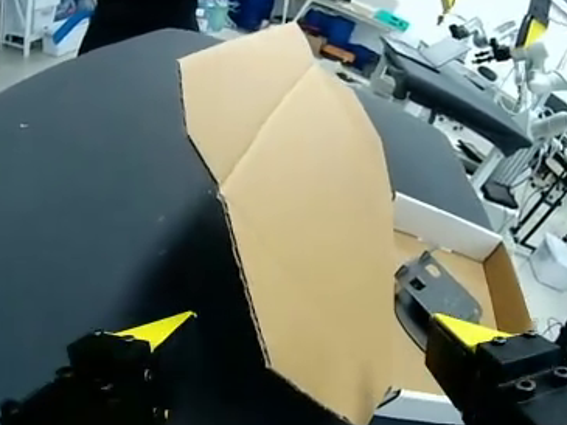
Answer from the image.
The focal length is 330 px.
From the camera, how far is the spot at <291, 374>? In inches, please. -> 3.5
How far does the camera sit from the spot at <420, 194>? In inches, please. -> 15.4
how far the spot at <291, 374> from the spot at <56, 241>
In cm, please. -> 19.6
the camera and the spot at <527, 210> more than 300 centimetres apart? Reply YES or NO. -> NO
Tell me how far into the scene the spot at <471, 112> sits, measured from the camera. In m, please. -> 1.146
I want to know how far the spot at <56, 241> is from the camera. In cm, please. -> 19.3
